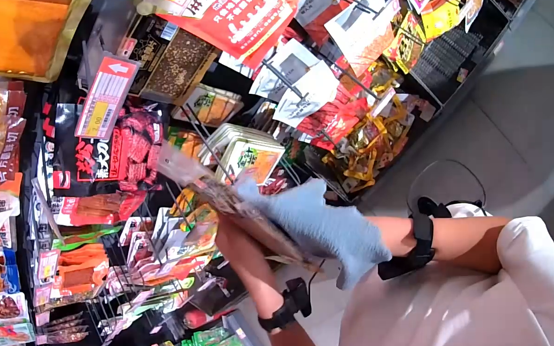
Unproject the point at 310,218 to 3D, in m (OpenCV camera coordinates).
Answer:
(0.035, 0.047, 0.292)

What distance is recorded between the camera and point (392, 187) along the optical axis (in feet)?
4.10

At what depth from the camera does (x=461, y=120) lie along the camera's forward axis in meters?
1.11

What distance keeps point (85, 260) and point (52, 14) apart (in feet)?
2.33

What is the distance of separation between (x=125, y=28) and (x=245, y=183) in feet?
1.21

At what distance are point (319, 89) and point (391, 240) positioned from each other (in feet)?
1.35

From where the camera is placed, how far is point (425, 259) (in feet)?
1.00

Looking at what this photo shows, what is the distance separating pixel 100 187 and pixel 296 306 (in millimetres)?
407

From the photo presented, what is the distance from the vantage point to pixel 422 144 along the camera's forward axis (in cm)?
118.6

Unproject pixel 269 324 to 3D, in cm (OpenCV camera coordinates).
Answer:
(-0.8, 23.6, 40.1)

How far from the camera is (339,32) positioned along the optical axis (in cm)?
52.1

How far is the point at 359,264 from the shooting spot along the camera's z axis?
314mm

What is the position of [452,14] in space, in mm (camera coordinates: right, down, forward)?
(608, -536, 725)

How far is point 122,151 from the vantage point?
463 mm

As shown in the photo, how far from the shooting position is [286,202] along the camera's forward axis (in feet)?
1.00

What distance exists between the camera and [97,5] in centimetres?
39.0

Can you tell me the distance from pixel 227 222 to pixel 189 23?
315 mm

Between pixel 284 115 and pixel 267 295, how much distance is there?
0.37 metres
